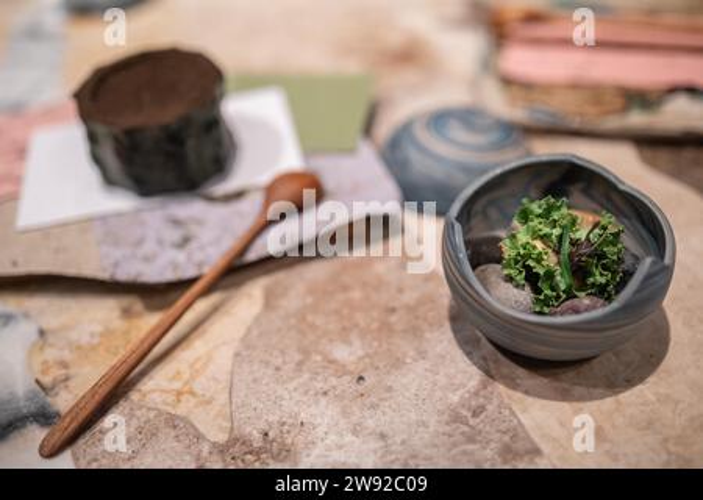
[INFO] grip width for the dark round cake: 8.2 centimeters.
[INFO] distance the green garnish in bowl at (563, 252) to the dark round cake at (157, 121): 22.2 centimeters.
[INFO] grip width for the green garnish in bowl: 5.5 centimeters.
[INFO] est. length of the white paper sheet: 16.5 centimeters.
